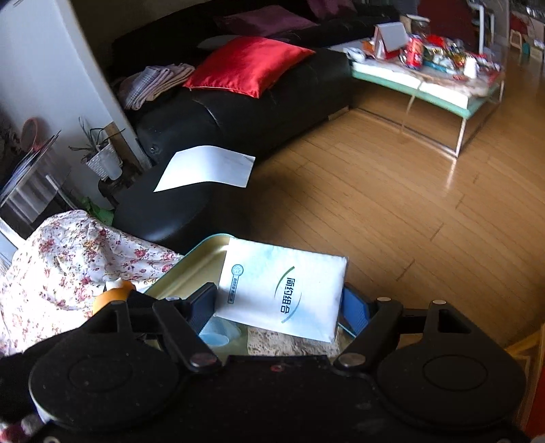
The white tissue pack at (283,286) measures 4.3 cm across.
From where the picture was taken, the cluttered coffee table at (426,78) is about 72.1 cm away.
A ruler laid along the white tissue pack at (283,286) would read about 6.4 cm.
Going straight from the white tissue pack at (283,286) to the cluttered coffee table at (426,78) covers 100.0 cm.
